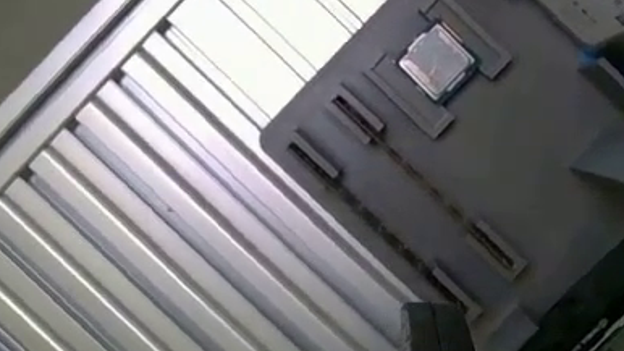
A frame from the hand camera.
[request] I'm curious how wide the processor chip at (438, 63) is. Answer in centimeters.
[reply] ~3.5 cm
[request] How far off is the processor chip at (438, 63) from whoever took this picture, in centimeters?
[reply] ~35.9 cm
